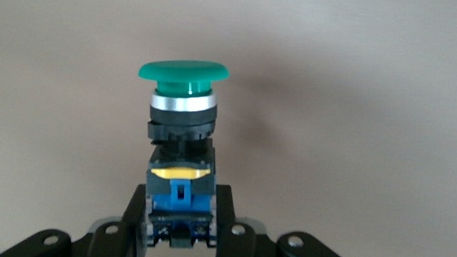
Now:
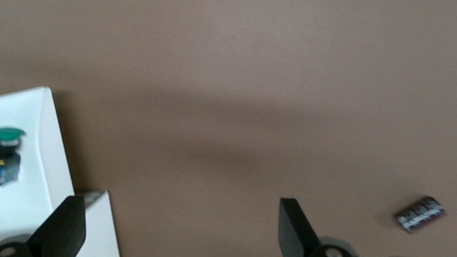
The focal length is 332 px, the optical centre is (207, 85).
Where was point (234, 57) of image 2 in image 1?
[77, 8]
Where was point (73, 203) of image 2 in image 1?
on the gripper
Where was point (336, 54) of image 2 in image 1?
[240, 53]
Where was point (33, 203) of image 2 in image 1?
out of view
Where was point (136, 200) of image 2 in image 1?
out of view
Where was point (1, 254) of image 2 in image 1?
on the gripper
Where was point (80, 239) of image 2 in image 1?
on the gripper
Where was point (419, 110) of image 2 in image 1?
[349, 191]
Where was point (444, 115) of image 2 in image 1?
[387, 213]
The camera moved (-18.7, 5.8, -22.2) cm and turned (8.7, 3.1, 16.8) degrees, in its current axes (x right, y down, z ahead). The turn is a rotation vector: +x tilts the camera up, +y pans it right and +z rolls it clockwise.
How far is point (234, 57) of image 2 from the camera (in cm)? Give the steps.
Same point in image 1: (77, 8)
Lens distortion: small
Without the rotation = (77, 8) rotated by (-8.7, -3.1, -16.8) degrees = (48, 101)
Parallax in x = 48 - 234 = -186 px
Pixels from centre = 48 - 207 = -159 px
Depth = (focal length * move right - pixels from centre * move ahead) / parallax = (332 * (-18.7) - (-159) * (-22.2)) / (-186) = (-6208.4 - 3529.8) / (-186) = -9738.2 / (-186) = 52.4 cm
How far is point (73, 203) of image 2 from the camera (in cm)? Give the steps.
Same point in image 1: it moves with the camera, so can't triangulate
Depth by eye: about 14.0 cm
